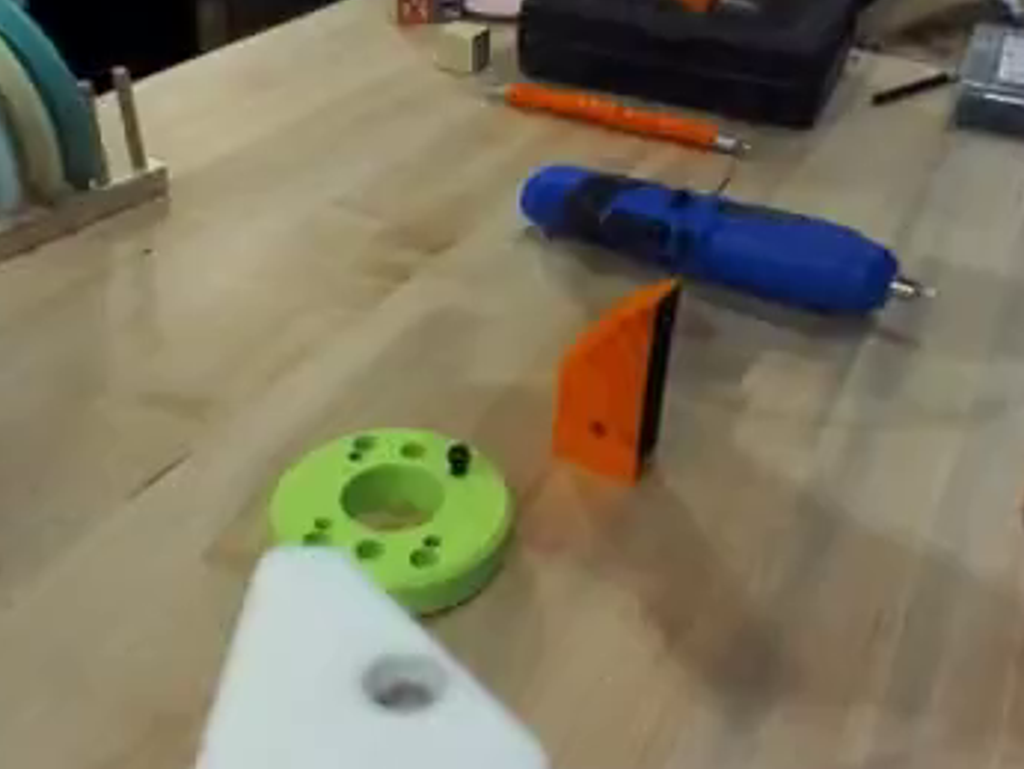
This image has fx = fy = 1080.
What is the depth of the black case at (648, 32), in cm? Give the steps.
Actual size ≈ 23.7 cm
Edges: (523, 12), (842, 63)
Size in pixels = sqrt((842 - 523)^2 + (63 - 12)^2) = 323 px
Depth = focal length * actual size / size in pixels = 1080 * 23.7 / 323 = 79.2 cm
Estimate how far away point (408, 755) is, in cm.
12.3
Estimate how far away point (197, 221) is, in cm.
61.4
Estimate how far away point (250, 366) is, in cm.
50.1
